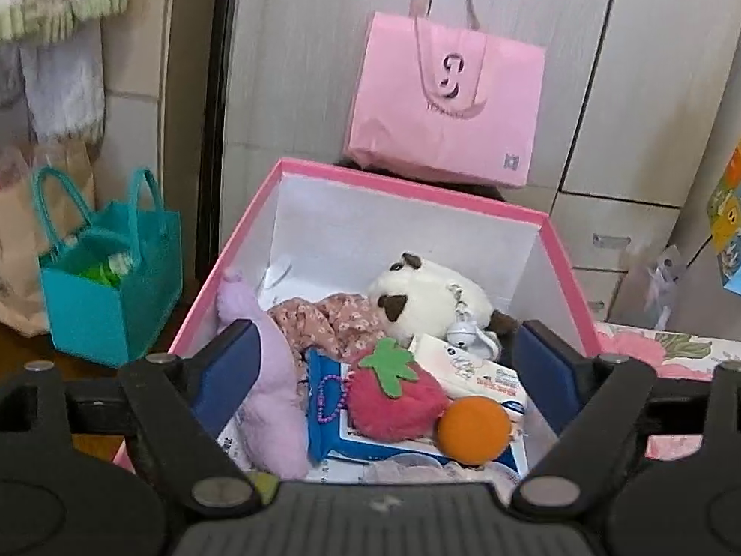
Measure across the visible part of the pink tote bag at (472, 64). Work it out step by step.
True size ≈ 31.2 cm
Endpoints: (366, 46), (542, 77)
Size in pixels = √((542 − 366)² + (77 − 46)²) = 179 px
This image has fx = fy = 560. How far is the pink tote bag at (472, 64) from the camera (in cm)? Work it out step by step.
Depth = focal length × true size / size in pixels = 560 × 31.2 / 179 = 97.6 cm
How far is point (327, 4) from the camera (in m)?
0.967
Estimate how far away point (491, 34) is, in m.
0.943
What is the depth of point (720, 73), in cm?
105.5
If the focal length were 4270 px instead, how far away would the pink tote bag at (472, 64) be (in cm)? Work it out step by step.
Depth = focal length × true size / size in pixels = 4270 × 31.2 / 179 = 744.3 cm
